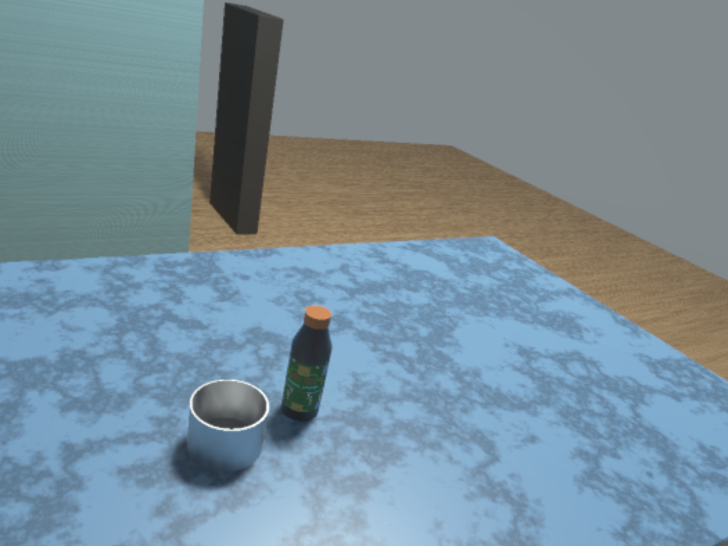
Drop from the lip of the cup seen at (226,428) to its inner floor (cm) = 5.5 cm
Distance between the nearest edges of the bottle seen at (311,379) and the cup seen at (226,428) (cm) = 4.6 cm
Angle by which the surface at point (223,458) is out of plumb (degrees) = 0°
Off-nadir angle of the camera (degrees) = 65°
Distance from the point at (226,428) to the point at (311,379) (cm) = 11.1 cm
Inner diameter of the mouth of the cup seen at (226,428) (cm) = 7.9 cm
